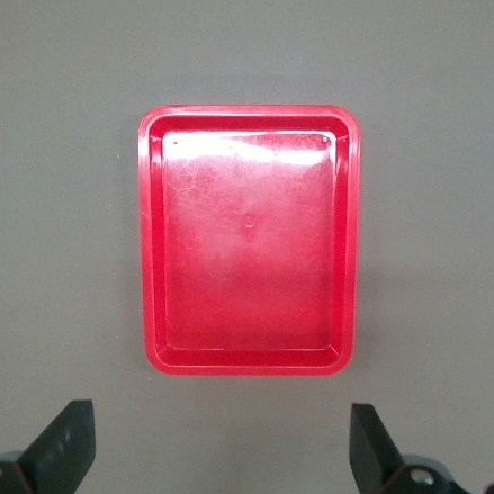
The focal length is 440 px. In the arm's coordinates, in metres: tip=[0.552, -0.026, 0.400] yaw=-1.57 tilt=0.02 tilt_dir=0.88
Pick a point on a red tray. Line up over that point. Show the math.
Red tray: pixel (146, 242)
Going straight down, the gripper lands at: (249, 269)
Gap right in the picture ≈ -0.124 m
Gap up in the picture ≈ 0.039 m
Picture right, in the arm's axes = (cos(yaw), sin(yaw)) = (cos(-1.57), sin(-1.57)) = (0.001, -1.000)
Picture up, in the arm's axes = (-sin(yaw), cos(yaw)) = (1.000, 0.001)
Move = gap right × picture right + gap up × picture up = -0.124 × (0.001, -1.000) + 0.039 × (1.000, 0.001) = (0.039, 0.124) m
Target = tip + move = (0.552, -0.026) + (0.039, 0.124) = (0.591, 0.098) m
Distance to move = √(0.039² + 0.124²) = 0.130 m
Lined up before the move (within 0.02 m)? 0.130 ≥ 0.02, so no
